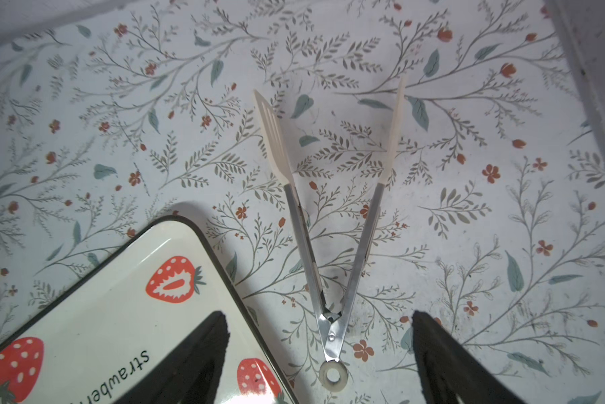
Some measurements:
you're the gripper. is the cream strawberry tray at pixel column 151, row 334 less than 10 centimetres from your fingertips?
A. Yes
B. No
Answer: B. No
